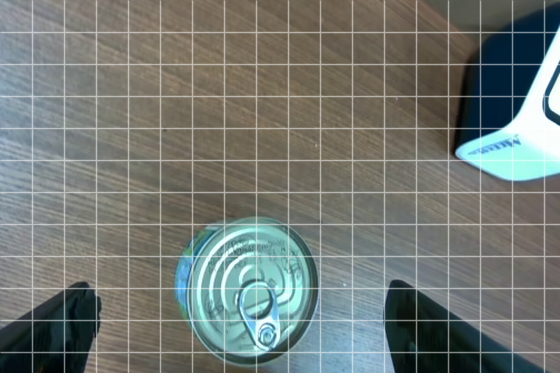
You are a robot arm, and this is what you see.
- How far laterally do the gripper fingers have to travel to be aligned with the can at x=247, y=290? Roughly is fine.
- Right by 3 millimeters.
